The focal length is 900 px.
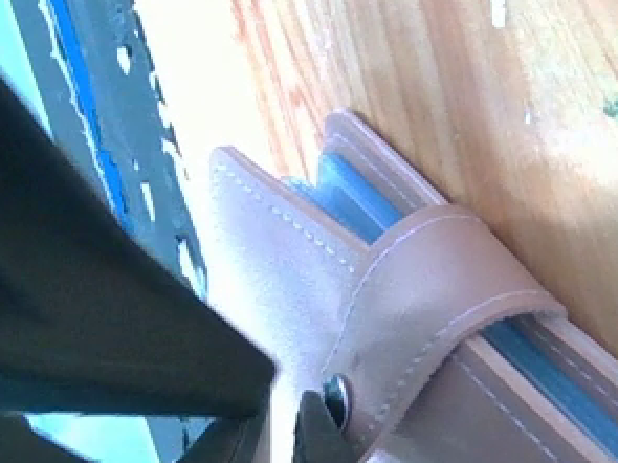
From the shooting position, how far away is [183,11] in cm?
21.9

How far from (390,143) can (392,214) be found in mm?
14

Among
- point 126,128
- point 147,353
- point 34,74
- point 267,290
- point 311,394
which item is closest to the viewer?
point 147,353

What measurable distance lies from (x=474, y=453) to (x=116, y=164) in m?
0.204

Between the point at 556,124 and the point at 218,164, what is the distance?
0.069 meters

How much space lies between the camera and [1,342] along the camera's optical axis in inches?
4.01

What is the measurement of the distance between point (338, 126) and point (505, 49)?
45mm

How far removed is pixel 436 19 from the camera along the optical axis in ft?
0.451

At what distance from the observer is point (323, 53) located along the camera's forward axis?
0.553 feet

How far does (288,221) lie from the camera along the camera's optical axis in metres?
0.154

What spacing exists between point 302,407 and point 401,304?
0.021 meters

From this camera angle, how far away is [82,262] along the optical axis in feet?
0.404

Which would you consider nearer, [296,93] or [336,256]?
[336,256]

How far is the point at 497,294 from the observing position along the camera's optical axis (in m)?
0.123

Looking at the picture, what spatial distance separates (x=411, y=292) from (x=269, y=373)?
24 mm

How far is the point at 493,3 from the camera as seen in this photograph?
0.126 m

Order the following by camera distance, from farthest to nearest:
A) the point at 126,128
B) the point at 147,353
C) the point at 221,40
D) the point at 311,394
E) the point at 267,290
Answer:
the point at 126,128 → the point at 221,40 → the point at 267,290 → the point at 311,394 → the point at 147,353

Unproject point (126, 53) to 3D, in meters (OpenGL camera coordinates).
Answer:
(-0.053, 0.051, -0.265)

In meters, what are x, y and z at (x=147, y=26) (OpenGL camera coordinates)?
(-0.043, 0.054, -0.243)

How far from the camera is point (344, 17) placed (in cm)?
15.9

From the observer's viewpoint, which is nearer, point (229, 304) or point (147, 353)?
point (147, 353)

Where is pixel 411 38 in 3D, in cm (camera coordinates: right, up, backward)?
(1.6, 3.0, -14.4)
